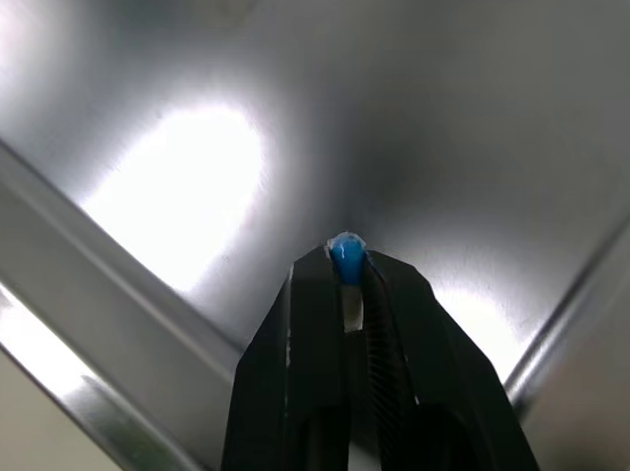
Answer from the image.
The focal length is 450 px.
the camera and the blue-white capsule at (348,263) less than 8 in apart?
yes
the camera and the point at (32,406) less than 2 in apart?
no
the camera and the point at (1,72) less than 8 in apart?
yes
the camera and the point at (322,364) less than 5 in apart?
yes
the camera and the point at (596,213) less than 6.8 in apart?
yes
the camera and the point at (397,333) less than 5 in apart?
yes
